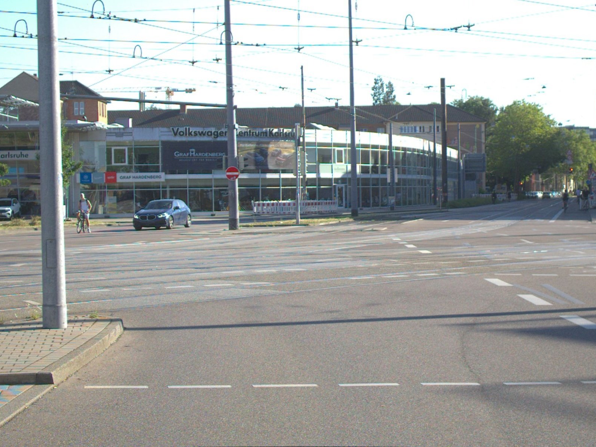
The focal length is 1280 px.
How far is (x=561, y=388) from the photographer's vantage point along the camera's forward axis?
10695mm

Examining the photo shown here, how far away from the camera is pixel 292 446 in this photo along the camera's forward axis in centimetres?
799

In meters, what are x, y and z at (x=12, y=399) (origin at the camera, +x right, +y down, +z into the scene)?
(-2.15, 1.32, 9.62)

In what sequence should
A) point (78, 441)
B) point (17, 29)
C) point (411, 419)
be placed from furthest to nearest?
1. point (17, 29)
2. point (411, 419)
3. point (78, 441)

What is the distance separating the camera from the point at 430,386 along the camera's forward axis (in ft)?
35.1

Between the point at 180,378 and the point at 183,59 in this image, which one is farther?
the point at 183,59

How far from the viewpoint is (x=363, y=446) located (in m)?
8.00

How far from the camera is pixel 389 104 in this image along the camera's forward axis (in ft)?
199

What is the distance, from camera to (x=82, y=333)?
13304mm

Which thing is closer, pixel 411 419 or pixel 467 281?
pixel 411 419

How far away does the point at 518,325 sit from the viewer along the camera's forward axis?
15.8 metres

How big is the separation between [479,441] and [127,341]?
612 centimetres

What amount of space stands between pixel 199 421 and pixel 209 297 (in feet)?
33.8

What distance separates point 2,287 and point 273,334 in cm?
893

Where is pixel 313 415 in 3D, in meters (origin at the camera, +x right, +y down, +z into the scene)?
(0.11, 1.38, 9.21)

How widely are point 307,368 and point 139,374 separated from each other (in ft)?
5.09

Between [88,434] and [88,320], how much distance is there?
6290 millimetres

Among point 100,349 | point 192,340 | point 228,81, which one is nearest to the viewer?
point 100,349

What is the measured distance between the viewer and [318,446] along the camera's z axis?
8.02 meters

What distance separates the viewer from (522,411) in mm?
9374

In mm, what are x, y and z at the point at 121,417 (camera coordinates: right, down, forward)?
(-1246, 1361, 9021)

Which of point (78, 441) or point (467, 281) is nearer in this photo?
point (78, 441)

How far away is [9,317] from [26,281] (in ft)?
23.1
